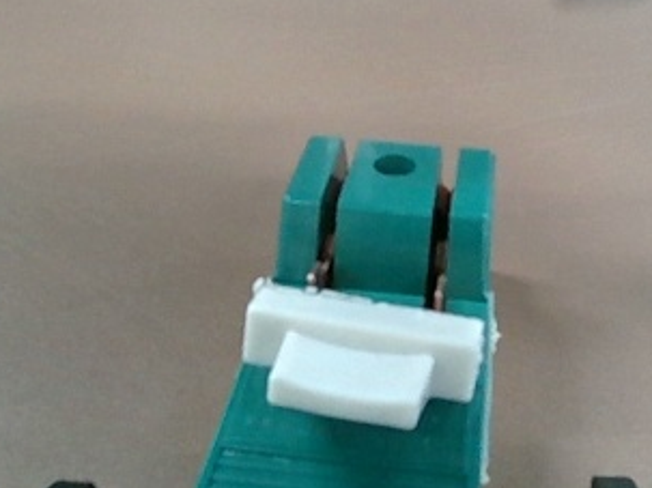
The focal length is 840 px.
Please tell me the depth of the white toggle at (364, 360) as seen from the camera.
0.126 meters

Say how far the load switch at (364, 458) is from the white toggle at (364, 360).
0.016 meters

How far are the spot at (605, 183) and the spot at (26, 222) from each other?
0.171 meters

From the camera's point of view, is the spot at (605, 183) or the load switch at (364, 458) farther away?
the spot at (605, 183)

